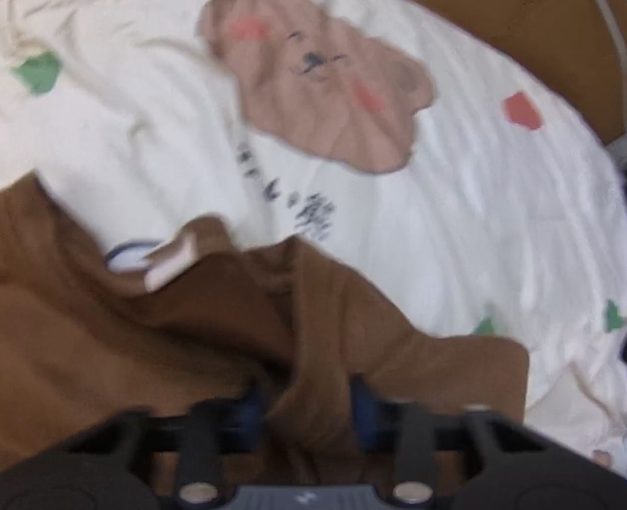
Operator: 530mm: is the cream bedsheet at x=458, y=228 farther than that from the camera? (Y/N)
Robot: N
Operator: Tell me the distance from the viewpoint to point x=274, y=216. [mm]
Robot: 198mm
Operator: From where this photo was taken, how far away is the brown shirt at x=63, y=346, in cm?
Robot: 12.6cm
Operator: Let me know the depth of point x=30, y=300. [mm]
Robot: 133mm
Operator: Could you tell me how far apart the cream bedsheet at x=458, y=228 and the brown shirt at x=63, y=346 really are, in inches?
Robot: 9.6in
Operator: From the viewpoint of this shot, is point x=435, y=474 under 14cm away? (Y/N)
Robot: Y
